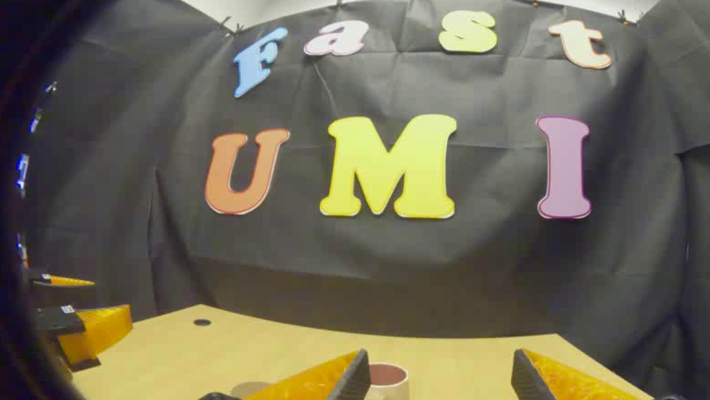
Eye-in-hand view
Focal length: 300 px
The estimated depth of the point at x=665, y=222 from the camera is 0.444 m.
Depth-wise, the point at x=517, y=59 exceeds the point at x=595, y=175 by 0.173 m.
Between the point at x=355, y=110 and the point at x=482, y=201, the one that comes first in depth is the point at x=482, y=201.
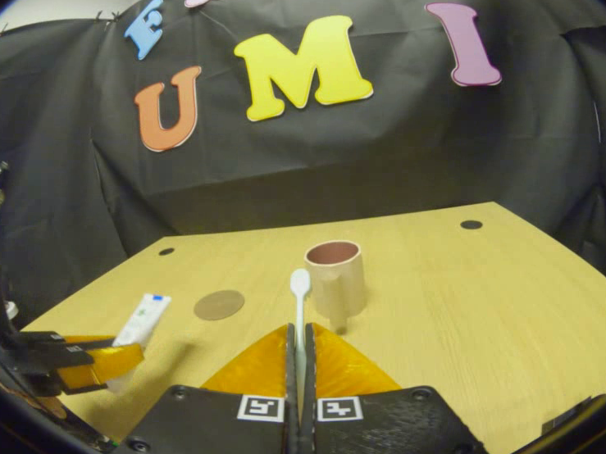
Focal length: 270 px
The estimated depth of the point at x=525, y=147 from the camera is 0.487 m.
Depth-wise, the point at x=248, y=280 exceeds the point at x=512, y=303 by 0.228 m.
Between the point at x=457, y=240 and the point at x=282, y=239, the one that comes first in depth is the point at x=457, y=240.
